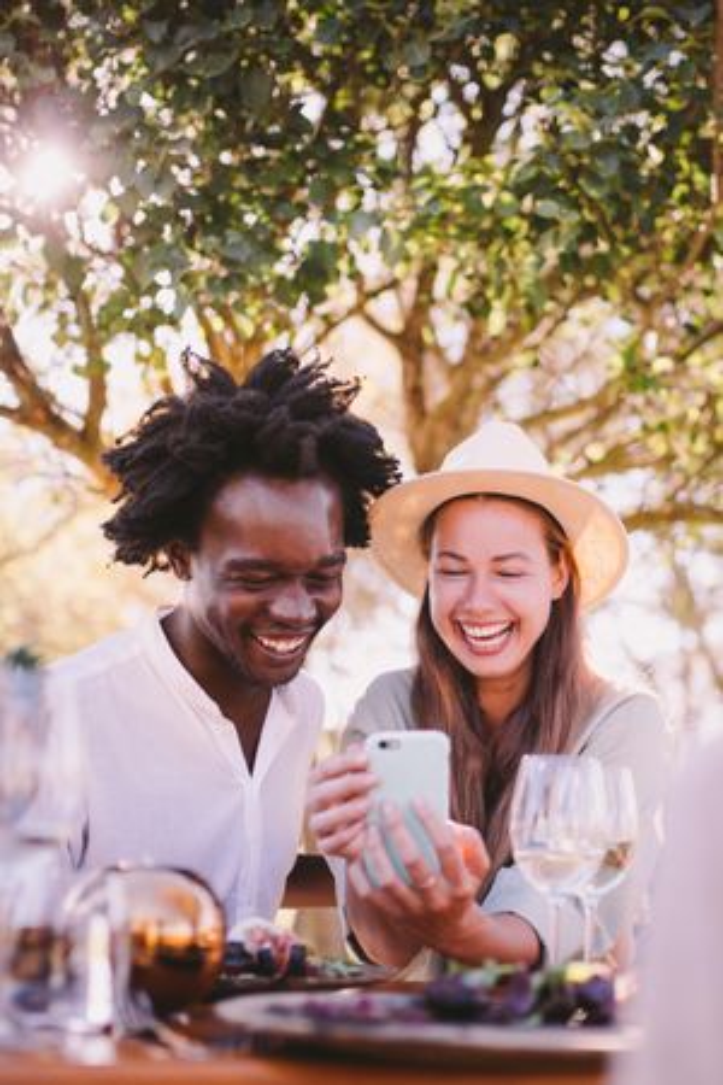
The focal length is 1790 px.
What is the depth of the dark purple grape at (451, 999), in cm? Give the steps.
Edges: (424, 1005), (487, 1005)
Actual size ≈ 6.4 cm
Size in pixels = 487 - 424 = 63 px
Distance = focal length * actual size / size in pixels = 1790 * 6.4 / 63 = 181.8 cm
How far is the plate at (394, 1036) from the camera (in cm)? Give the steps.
Edges: (213, 1012), (622, 1049)
Actual size ≈ 38.0 cm
Size in pixels = sqrt((622 - 213)^2 + (1049 - 1012)^2) = 411 px
Distance = focal length * actual size / size in pixels = 1790 * 38.0 / 411 = 165.5 cm
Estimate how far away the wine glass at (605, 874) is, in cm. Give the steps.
Edges: (609, 767), (588, 960)
Actual size ≈ 26.4 cm
Size in pixels = sqrt((609 - 588)^2 + (960 - 767)^2) = 194 px
Distance = focal length * actual size / size in pixels = 1790 * 26.4 / 194 = 243.6 cm
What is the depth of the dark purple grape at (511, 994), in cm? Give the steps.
Edges: (515, 970), (515, 1024)
Actual size ≈ 5.4 cm
Size in pixels = 1024 - 970 = 54 px
Distance = focal length * actual size / size in pixels = 1790 * 5.4 / 54 = 179.0 cm
